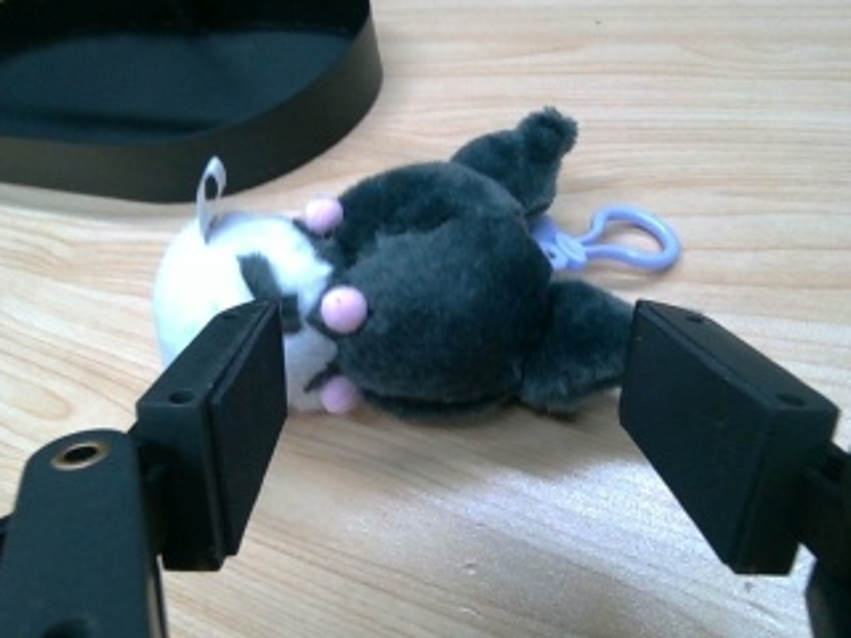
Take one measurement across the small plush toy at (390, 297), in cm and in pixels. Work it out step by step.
Real size ≈ 6.2 cm
Opposite edges: (372, 179), (408, 416)
Size in the image = √((408 − 372)² + (416 − 179)²) = 240 px
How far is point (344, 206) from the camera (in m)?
0.15
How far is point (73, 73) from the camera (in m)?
0.34
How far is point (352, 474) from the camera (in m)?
0.15
